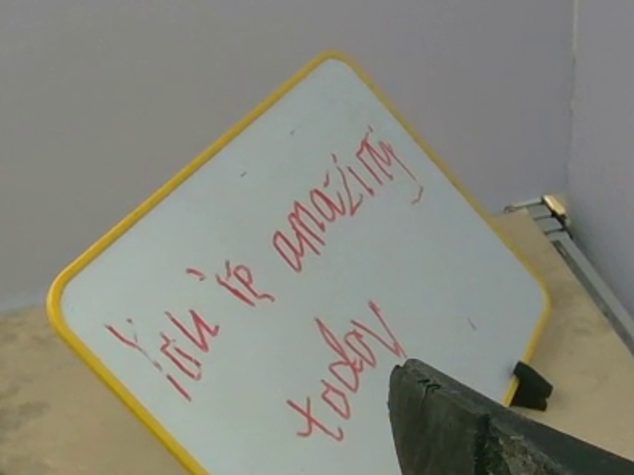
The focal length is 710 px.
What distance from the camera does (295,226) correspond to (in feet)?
1.539

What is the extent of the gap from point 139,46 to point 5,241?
27.9 centimetres

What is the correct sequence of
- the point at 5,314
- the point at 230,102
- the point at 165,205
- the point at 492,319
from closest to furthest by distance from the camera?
the point at 165,205
the point at 492,319
the point at 230,102
the point at 5,314

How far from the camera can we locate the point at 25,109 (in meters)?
0.699

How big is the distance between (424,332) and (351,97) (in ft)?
0.617

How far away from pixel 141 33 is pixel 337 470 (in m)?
0.466

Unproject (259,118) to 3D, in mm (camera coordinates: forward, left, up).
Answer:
(490, 41, 81)

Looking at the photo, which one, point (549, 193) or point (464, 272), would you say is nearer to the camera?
point (464, 272)

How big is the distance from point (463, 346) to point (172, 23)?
0.403 meters

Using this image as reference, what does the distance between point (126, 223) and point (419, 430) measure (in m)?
0.291

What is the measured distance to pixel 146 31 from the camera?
2.227 feet

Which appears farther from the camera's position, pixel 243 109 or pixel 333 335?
pixel 243 109

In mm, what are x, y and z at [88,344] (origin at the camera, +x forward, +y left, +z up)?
(342, 116, -54)

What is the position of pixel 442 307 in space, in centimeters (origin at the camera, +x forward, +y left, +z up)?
(52.8, -8.8, -5.2)

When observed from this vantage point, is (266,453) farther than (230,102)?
No

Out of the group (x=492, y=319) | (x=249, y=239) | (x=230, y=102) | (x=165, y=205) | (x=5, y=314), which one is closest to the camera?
(x=165, y=205)

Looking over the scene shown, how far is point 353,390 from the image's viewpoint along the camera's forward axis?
44.1 centimetres

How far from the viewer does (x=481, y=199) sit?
0.813m

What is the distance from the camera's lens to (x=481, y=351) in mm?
533

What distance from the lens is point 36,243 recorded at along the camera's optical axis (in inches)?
30.56

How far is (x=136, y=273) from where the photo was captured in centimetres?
37.9

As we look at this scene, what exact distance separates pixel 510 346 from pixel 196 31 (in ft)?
1.325

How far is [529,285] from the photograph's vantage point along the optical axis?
611 millimetres
